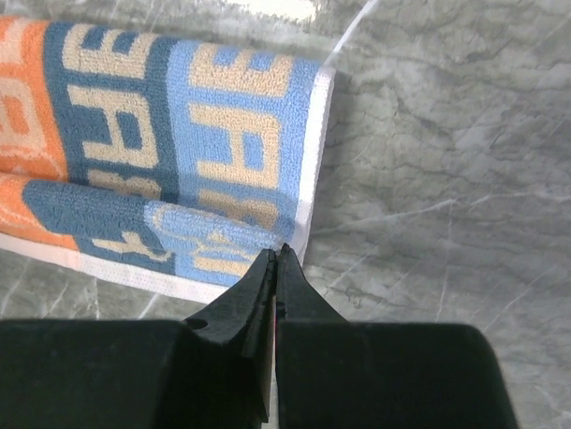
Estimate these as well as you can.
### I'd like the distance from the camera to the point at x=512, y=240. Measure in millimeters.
167mm.

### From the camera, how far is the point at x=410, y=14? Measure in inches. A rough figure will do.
6in.

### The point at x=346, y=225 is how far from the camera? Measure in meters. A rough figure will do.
0.18m.

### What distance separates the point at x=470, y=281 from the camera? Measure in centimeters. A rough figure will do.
18cm.

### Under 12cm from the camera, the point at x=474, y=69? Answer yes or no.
No.

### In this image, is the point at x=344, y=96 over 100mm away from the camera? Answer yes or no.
Yes.

